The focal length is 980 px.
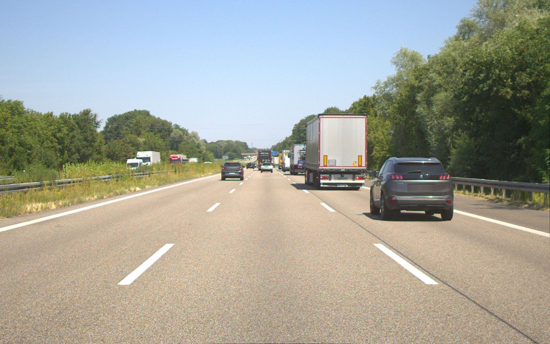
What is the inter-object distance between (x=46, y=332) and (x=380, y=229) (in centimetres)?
1379

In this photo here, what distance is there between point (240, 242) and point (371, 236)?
10.3 ft

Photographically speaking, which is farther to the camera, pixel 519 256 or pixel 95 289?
pixel 519 256

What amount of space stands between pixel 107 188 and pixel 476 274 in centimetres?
2902

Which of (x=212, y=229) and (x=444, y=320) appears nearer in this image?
(x=444, y=320)

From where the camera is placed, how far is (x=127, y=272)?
1330 centimetres

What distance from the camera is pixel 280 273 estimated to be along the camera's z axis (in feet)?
43.3

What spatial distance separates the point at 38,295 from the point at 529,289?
5724 millimetres

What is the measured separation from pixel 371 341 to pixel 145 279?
494 centimetres

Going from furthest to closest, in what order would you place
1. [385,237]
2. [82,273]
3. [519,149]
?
[519,149], [385,237], [82,273]

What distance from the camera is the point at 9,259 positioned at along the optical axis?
1490 centimetres

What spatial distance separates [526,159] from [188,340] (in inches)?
1705

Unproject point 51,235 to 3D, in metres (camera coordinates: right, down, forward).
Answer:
(-4.38, 1.32, 19.44)

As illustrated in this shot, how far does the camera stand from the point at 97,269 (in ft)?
44.8

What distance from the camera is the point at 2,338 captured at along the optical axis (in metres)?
8.37

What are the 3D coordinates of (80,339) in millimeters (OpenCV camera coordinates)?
(-1626, 1430, 8268)

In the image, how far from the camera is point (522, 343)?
816 centimetres

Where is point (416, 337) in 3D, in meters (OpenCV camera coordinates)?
(1.24, 1.45, 8.45)

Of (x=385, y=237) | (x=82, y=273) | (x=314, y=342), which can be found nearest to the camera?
(x=314, y=342)

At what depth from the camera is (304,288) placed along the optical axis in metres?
11.7

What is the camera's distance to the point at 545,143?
45.4 m

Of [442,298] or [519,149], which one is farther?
[519,149]

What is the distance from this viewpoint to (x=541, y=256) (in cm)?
1566
